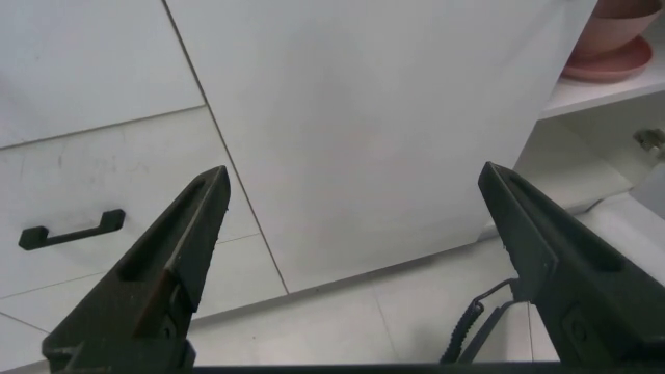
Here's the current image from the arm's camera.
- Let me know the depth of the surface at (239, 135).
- Approximately 13.7 in
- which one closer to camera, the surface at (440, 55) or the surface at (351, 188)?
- The surface at (440, 55)
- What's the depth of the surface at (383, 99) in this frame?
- Approximately 14.3 in
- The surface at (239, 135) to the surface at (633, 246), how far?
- Approximately 38.4 in
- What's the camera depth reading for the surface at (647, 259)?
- Approximately 31.2 in
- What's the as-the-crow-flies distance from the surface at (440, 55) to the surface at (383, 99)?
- Approximately 2.7 in
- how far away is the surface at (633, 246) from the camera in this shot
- Approximately 31.9 in
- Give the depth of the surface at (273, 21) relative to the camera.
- Approximately 10.7 in
